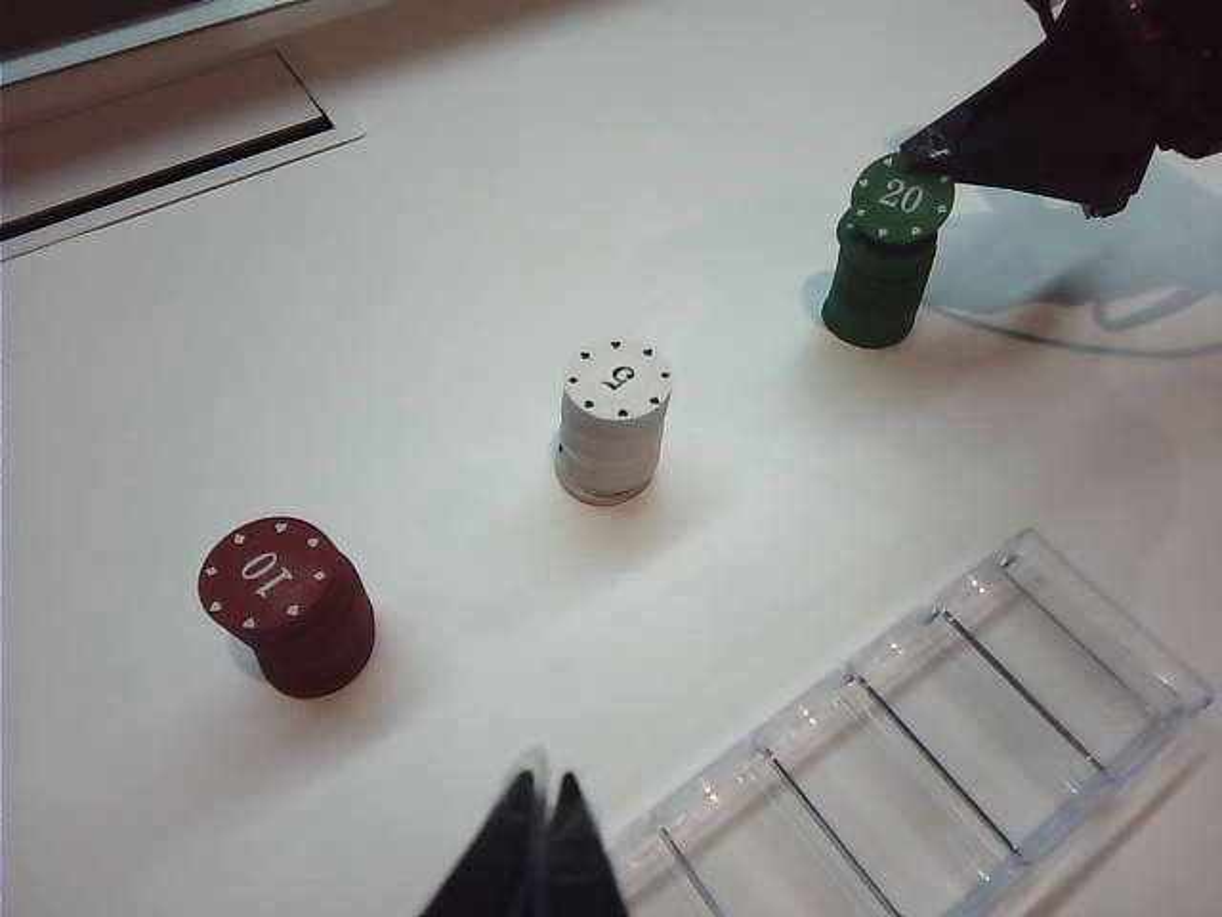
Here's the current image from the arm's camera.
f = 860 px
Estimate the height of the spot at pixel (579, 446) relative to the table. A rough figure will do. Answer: 3 cm
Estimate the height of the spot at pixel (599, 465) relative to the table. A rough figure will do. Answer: 2 cm
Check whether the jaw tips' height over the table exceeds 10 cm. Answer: yes
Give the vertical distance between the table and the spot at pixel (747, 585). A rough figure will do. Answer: 0 cm
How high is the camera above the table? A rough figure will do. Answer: 28 cm
